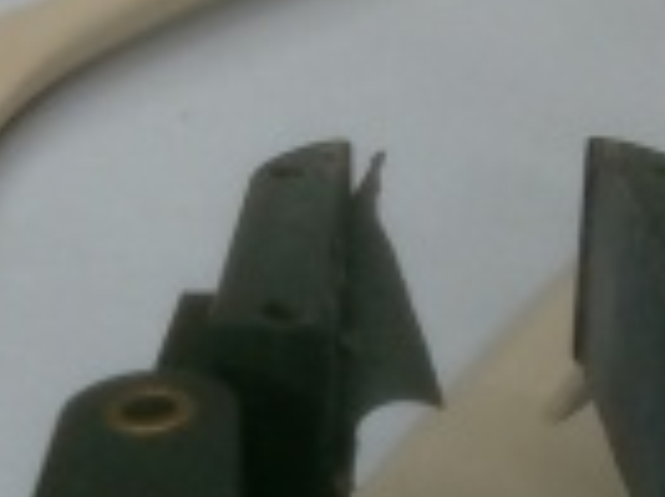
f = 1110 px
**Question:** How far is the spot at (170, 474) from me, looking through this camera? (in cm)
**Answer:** approximately 6.7 centimeters

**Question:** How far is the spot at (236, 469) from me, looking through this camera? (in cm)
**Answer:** approximately 6.7 centimeters

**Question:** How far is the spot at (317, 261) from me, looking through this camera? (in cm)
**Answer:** approximately 8.5 centimeters

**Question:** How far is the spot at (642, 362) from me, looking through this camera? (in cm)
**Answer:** approximately 8.6 centimeters

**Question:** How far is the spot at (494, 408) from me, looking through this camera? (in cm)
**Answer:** approximately 14.5 centimeters

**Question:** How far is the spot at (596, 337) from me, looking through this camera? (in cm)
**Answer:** approximately 10.3 centimeters

